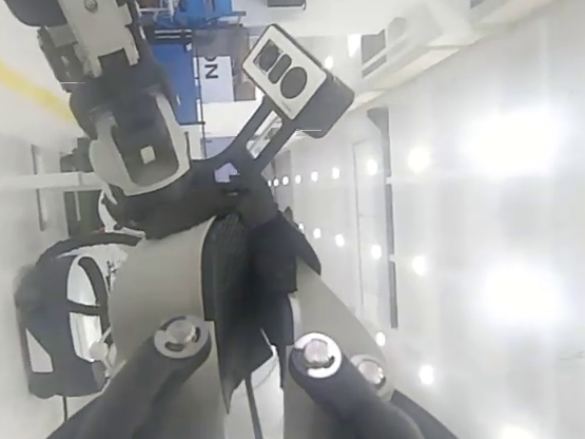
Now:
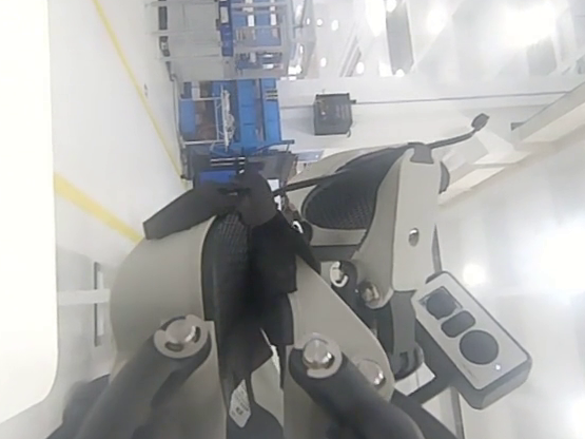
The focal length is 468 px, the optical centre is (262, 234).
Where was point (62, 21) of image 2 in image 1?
out of view
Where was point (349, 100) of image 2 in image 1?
out of view
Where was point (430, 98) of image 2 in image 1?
out of view
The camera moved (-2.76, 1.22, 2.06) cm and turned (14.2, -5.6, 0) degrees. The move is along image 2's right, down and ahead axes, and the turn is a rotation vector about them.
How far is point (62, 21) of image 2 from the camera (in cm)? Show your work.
Same point in image 1: out of view, so can't triangulate
Depth by eye ≈ 253.0 cm
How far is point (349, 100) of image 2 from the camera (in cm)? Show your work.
Same point in image 1: out of view, so can't triangulate
Depth by eye ≈ 617.5 cm
